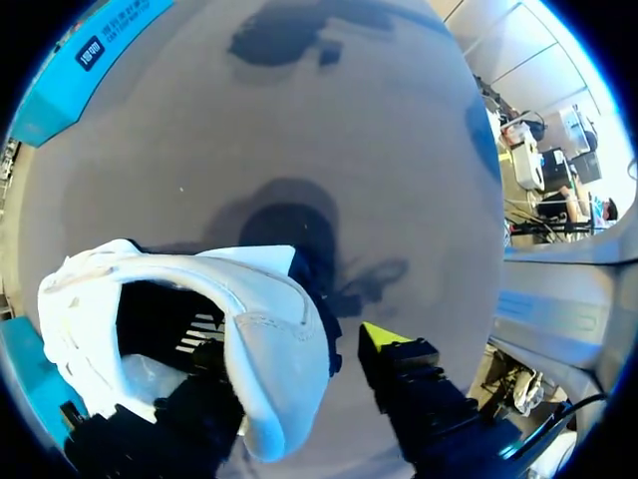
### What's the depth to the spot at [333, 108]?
0.164 meters

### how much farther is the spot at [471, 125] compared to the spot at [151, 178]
0.054 meters

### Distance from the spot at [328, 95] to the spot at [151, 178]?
0.181 meters

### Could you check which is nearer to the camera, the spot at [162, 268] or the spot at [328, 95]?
the spot at [162, 268]

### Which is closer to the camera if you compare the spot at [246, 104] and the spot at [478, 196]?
the spot at [246, 104]

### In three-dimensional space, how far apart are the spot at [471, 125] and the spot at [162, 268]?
0.340 meters

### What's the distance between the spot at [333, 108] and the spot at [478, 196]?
0.188 meters

